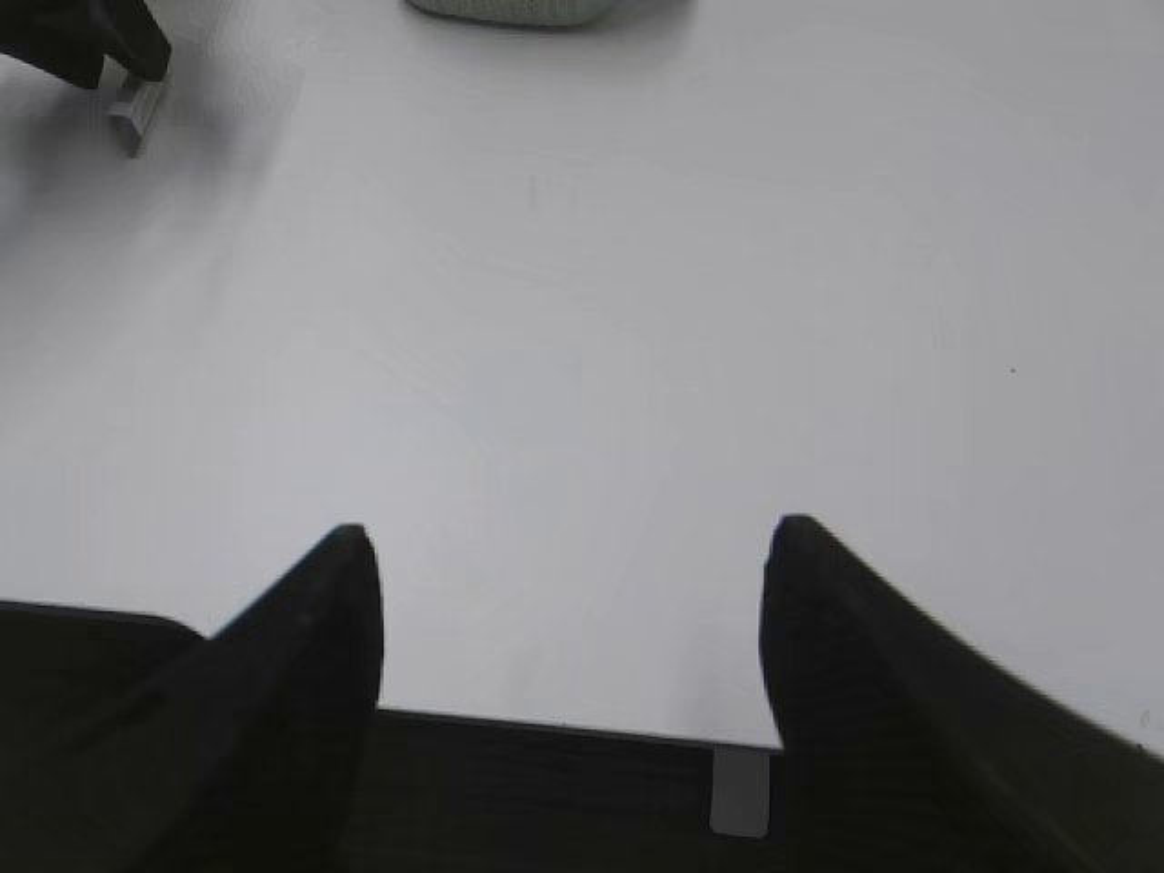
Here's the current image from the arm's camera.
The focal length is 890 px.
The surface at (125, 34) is 2 in above the table.
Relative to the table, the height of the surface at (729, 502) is 0 in.
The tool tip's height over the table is 8 in.
